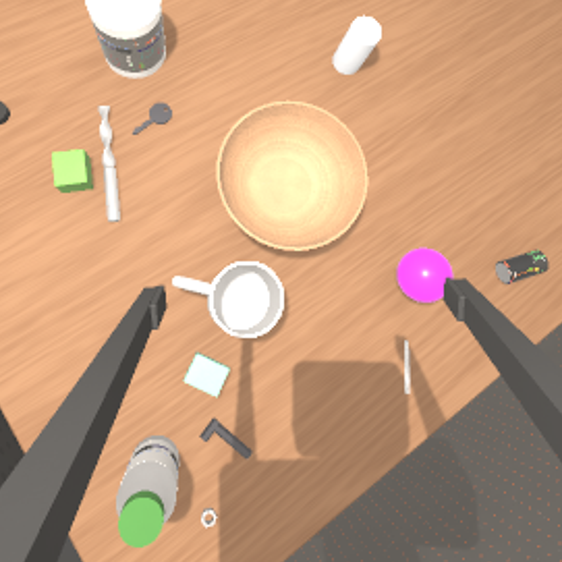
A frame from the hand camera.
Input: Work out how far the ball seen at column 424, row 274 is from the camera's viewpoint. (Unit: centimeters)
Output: Its depth is about 50.4 centimeters.
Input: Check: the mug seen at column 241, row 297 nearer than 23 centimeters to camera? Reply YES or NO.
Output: NO
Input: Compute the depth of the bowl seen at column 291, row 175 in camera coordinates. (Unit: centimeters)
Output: 53.3 centimeters, roughly.
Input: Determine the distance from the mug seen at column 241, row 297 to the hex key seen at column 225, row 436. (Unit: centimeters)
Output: 13.0 centimeters
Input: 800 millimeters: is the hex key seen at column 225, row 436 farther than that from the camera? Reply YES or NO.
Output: NO
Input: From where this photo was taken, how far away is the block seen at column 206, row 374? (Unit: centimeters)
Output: Approximately 49.6 centimeters.
